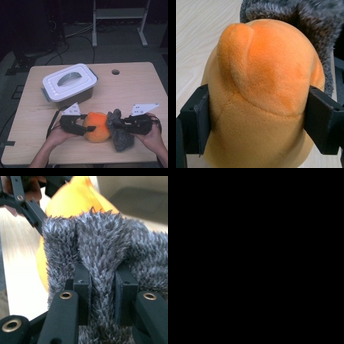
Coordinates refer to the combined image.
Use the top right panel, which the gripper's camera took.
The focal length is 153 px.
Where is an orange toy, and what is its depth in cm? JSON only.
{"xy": [262, 91], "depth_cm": 7.4}
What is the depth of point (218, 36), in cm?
31.3
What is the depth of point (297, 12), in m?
0.114
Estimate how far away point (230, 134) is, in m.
0.079
